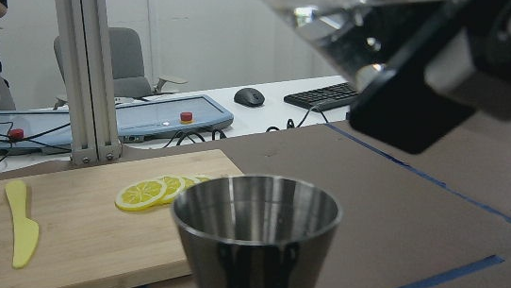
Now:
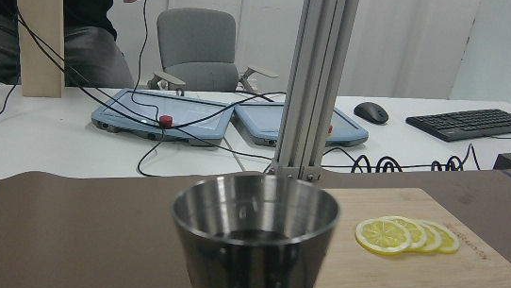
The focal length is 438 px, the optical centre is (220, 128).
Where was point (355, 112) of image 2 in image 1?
[235, 99]
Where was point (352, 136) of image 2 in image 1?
[215, 120]
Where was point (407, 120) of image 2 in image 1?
[285, 99]
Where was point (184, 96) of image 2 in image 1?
[55, 110]
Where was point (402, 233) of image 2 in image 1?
[159, 188]
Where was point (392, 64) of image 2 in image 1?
[305, 54]
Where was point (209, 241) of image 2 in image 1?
on the gripper
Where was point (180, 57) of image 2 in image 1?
hidden
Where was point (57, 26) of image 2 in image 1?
out of view
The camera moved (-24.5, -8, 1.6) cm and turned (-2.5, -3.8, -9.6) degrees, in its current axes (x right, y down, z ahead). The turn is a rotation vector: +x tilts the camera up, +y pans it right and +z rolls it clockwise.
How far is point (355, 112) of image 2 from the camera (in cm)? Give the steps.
In image 1: (235, 99)
Lens distortion: small
Without the rotation = (235, 99) rotated by (2.5, 3.8, 9.6) degrees = (270, 85)
Parallax in x = 270 − 355 = -85 px
Pixels from centre = 270 − 220 = 50 px
Depth = (focal length × move right − pixels from centre × move ahead) / parallax = (438 × (-24.5) − 50 × 1.6) / (-85) = (-10731 − 80) / (-85) = -10811 / (-85) = 127.2 cm
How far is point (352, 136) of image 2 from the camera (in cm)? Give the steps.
In image 1: (215, 120)
Lens distortion: small
Without the rotation = (215, 120) rotated by (2.5, 3.8, 9.6) degrees = (247, 103)
Parallax in x = 247 − 352 = -105 px
Pixels from centre = 247 − 220 = 27 px
Depth = (focal length × move right − pixels from centre × move ahead) / parallax = (438 × (-24.5) − 27 × 1.6) / (-105) = (-10731 − 43.2) / (-105) = -10774.2 / (-105) = 102.6 cm
